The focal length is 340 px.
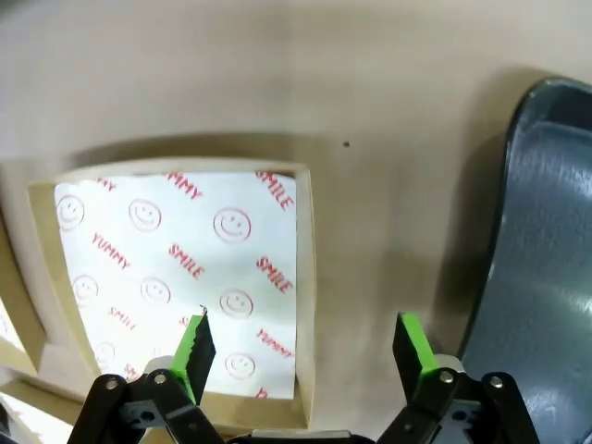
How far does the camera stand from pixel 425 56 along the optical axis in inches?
4.70

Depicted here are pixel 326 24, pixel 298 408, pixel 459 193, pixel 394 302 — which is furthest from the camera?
pixel 298 408

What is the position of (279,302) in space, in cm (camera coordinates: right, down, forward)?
(-0.9, 3.7, 16.7)

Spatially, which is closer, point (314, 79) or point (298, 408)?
point (314, 79)

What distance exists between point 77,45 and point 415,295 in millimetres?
213

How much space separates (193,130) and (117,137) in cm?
4.0

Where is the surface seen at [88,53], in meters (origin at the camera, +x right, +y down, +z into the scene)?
(-0.100, -0.085, 0.123)

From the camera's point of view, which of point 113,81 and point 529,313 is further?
point 529,313

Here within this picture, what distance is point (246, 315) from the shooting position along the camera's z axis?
17.2cm

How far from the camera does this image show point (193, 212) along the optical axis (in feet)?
0.496

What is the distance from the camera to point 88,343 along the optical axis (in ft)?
0.575

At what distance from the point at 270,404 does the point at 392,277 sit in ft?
0.370

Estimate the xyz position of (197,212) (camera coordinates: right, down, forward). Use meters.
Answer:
(-0.046, -0.008, 0.151)

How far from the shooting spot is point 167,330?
18.1cm

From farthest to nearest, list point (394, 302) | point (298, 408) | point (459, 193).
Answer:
1. point (298, 408)
2. point (394, 302)
3. point (459, 193)

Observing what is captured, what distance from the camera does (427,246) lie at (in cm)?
15.1

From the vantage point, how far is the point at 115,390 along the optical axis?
0.296 feet

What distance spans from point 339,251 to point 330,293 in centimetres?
2.4

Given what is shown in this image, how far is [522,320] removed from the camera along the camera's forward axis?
0.160 metres

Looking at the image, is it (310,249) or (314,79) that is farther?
(310,249)

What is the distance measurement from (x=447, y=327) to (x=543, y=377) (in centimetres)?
10.9

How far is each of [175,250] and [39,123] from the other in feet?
0.348

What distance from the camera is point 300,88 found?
12.8 cm
